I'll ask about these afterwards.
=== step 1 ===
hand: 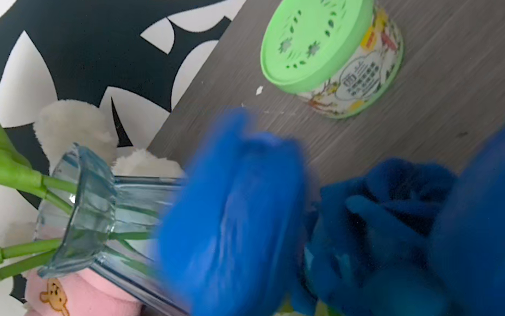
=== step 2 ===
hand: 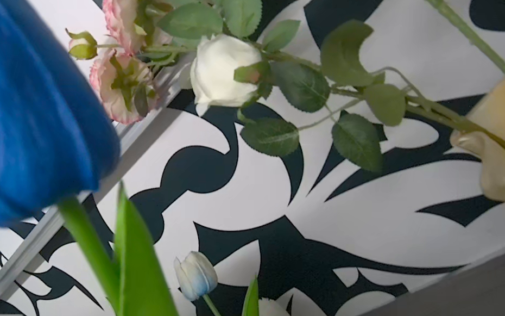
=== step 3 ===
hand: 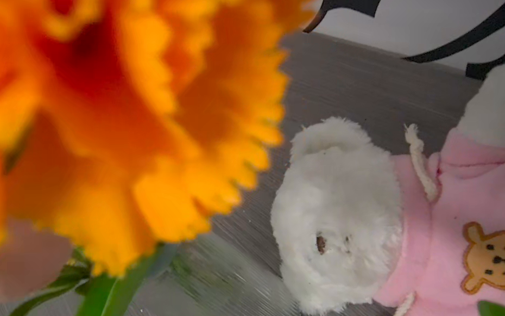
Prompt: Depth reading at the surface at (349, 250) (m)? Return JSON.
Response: {"result_m": 0.244}

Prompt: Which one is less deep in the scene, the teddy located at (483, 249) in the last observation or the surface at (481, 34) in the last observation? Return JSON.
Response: {"result": "teddy located at (483, 249) in the last observation"}

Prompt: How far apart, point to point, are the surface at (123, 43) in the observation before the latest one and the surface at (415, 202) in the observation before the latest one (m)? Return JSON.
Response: {"result_m": 0.386}

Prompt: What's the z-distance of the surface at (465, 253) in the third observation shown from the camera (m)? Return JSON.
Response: {"result_m": 0.234}

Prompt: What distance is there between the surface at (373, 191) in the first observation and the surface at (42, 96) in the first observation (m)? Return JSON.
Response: {"result_m": 0.386}

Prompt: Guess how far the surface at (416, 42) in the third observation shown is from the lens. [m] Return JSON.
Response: {"result_m": 0.432}

